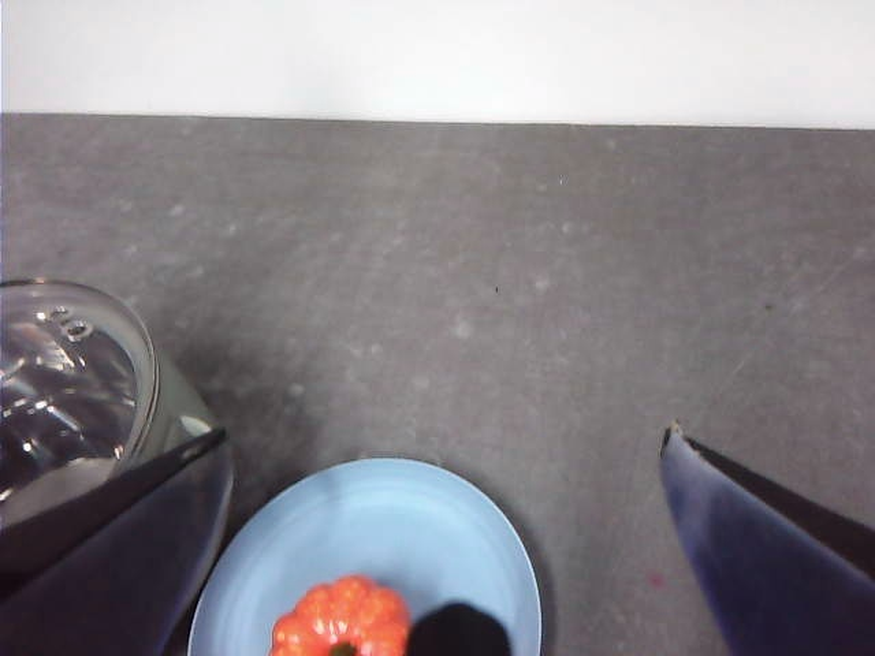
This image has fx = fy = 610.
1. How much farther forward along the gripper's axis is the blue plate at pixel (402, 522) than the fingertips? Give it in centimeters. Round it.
21 cm.
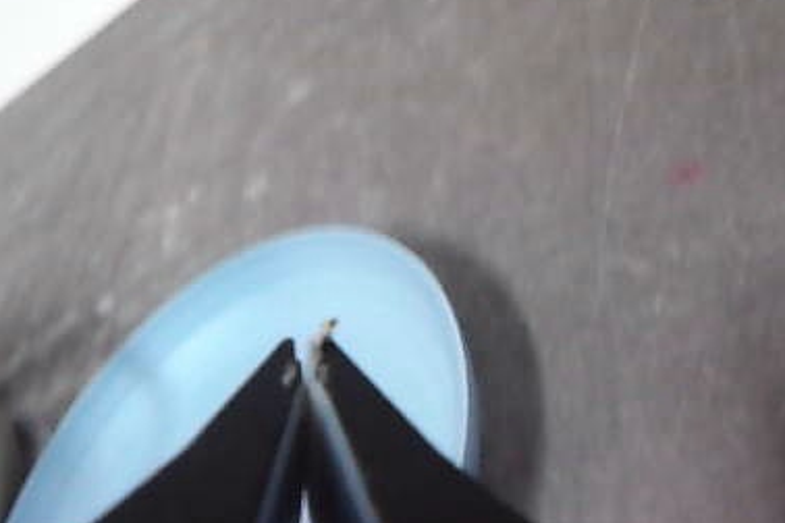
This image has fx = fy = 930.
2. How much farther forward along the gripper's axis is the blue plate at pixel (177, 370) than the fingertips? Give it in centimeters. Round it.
20 cm.
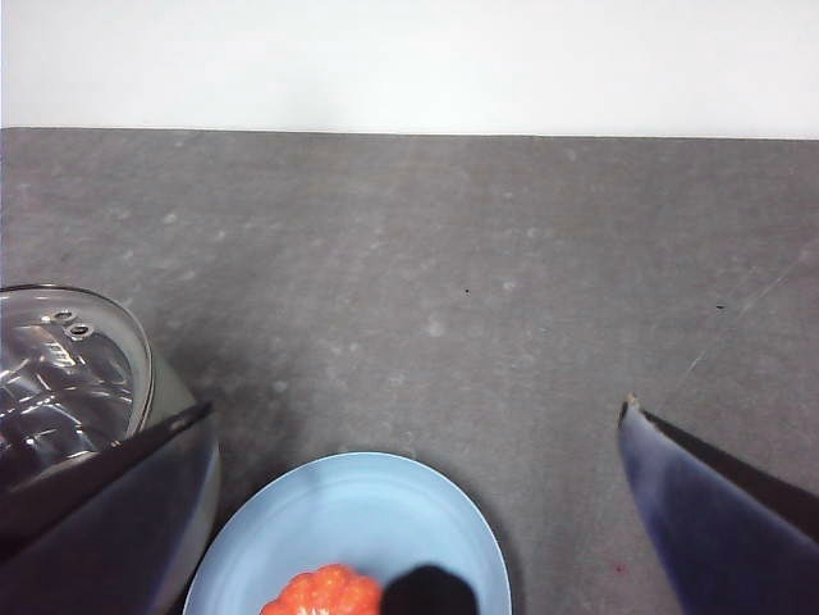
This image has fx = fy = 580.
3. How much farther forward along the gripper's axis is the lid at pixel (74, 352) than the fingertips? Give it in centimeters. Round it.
25 cm.
